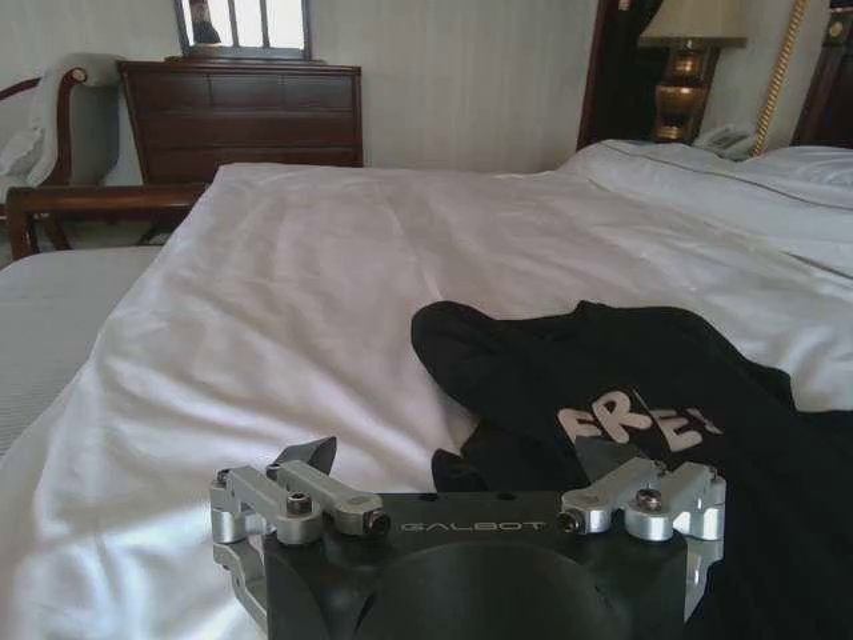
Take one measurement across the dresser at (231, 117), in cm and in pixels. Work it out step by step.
True span ≈ 112.9 cm
Endpoints: (133, 123), (360, 110)
Span in pixels = √((360 − 133)² + (123 − 110)²) = 227 px
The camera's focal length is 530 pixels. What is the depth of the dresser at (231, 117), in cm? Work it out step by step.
Distance = focal length × true span ÷ span in pixels = 530 × 112.9 ÷ 227 = 263.6 cm
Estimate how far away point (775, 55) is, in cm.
210.7
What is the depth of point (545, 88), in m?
3.438
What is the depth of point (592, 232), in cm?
99.3
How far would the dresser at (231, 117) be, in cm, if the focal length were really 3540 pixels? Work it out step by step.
Distance = focal length × true span ÷ span in pixels = 3540 × 112.9 ÷ 227 = 1760.6 cm
